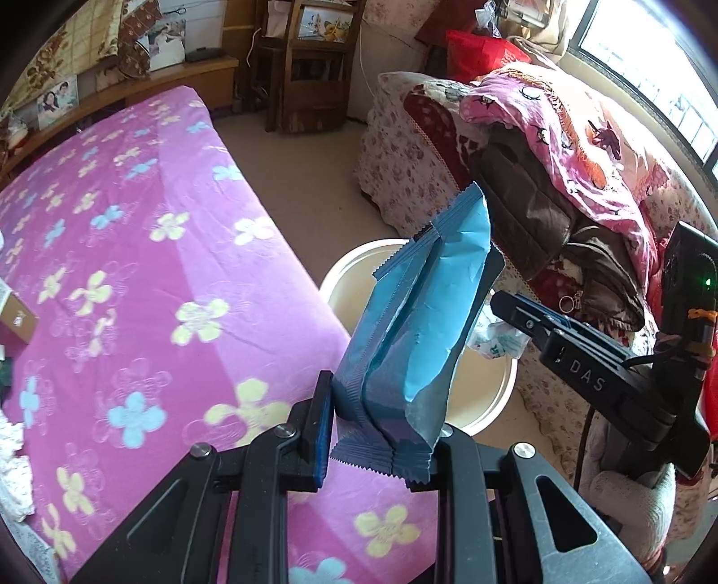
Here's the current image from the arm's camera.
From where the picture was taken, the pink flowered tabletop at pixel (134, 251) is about 17.3cm away.
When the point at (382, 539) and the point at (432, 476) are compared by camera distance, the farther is the point at (382, 539).
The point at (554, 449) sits 60.3cm from the camera.
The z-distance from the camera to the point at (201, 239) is 19.5cm.
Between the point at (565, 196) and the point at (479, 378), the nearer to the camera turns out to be the point at (479, 378).
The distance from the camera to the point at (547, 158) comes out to 38.3cm.
